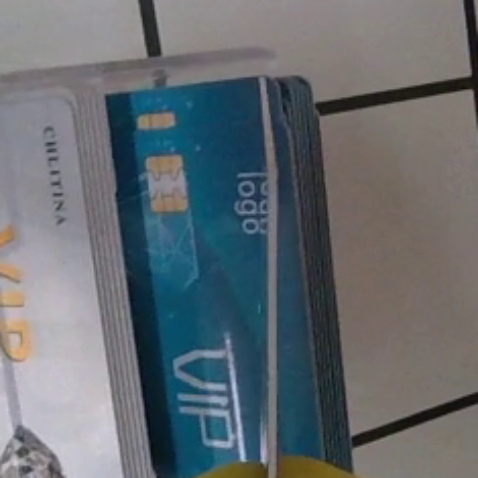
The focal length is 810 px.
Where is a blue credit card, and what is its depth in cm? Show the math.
Pixel: (190, 143)
Endpoints: (129, 291), (302, 270)
Size in the image = sqrt((302 - 129)**2 + (291 - 270)**2) = 174 px
Physical size ~ 3.3 cm
Distance from the camera = focal length * physical size / size in the image = 810 * 3.3 / 174 = 15.4 cm
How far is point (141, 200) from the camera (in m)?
0.150
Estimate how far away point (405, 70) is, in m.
0.235
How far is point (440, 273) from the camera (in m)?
0.247
